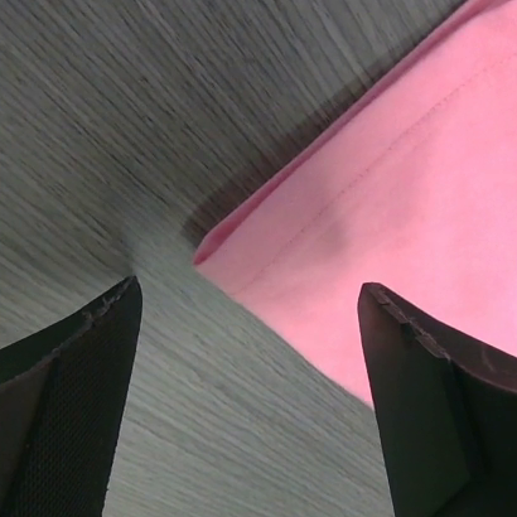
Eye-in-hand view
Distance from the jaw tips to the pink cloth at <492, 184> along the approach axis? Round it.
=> In the pointing direction, the distance still to close between the jaws and the pink cloth at <492, 184> is 5cm.
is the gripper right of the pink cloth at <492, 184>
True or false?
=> false
